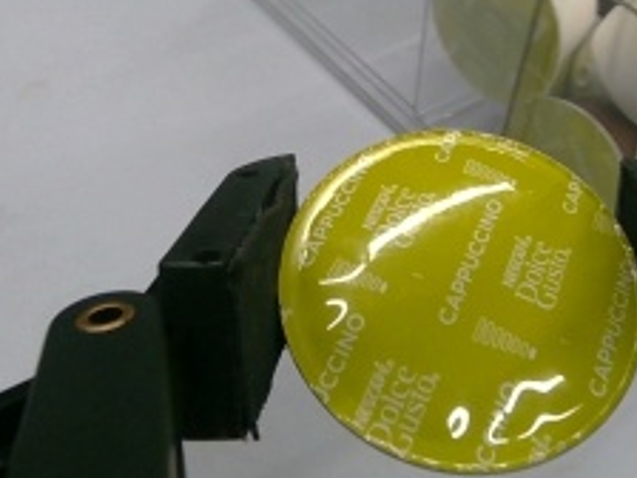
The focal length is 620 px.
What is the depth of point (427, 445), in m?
0.081
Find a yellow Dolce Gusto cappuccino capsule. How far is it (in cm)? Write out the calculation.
Location: (459, 283)
Opposite edges: (462, 132), (462, 470)
Size in the image = 470 - 132 = 338 px
True size ≈ 5.0 cm
Depth = focal length × true size / size in the image = 620 × 5.0 / 338 = 9.2 cm
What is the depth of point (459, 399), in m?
0.083
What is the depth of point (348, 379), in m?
0.085
